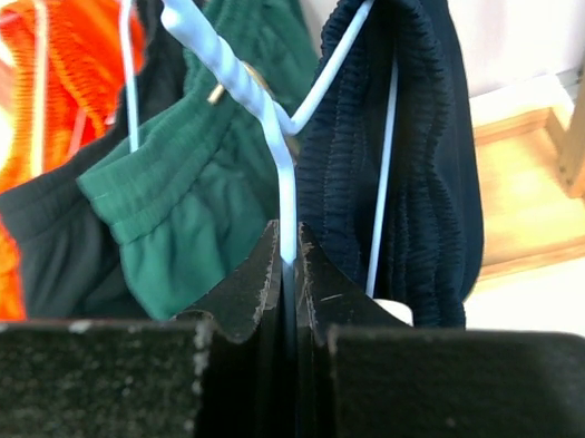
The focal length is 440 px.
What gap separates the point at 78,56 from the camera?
401 mm

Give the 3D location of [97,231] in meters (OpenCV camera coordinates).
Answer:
(-0.125, 0.006, 0.278)

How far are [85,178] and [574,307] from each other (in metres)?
0.572

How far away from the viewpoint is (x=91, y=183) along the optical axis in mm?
235

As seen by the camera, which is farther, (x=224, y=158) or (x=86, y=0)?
(x=86, y=0)

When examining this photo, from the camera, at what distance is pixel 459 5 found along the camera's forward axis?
559mm

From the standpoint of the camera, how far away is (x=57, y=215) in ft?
0.840

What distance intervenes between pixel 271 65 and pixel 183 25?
0.310 m

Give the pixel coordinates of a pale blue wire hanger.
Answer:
[282,162]

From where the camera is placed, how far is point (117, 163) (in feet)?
0.777

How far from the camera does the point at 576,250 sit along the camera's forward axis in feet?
1.708

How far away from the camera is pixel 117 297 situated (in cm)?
28.9

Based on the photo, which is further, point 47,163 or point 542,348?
point 47,163

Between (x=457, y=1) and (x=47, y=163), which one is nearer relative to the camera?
(x=47, y=163)

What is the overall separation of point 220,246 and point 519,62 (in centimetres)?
60.0

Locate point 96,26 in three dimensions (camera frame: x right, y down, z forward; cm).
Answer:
(-20.0, -19.9, 43.5)

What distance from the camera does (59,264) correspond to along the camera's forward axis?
0.260 metres

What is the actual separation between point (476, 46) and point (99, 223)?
0.576 metres

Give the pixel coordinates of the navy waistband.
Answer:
(418, 173)
